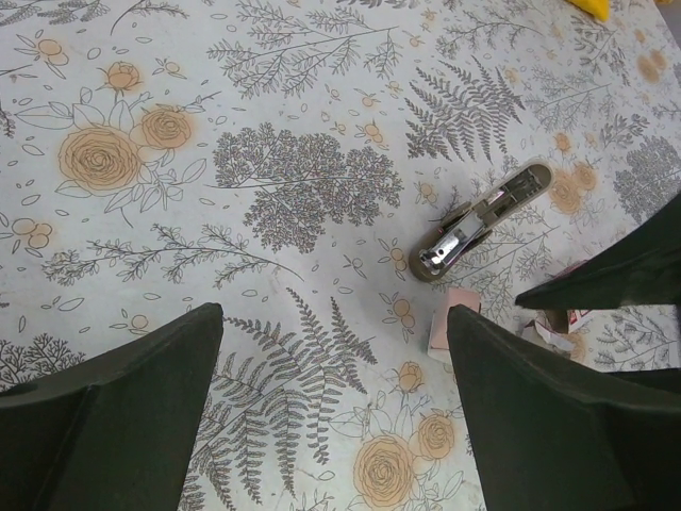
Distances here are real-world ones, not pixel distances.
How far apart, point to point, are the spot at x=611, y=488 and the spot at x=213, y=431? 18.8 centimeters
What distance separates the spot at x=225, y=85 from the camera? 26.7 centimeters
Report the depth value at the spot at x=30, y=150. 21.1 centimeters
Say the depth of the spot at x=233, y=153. 25.6 centimeters
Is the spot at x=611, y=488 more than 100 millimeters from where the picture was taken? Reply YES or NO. NO
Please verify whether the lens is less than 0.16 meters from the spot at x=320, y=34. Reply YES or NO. NO
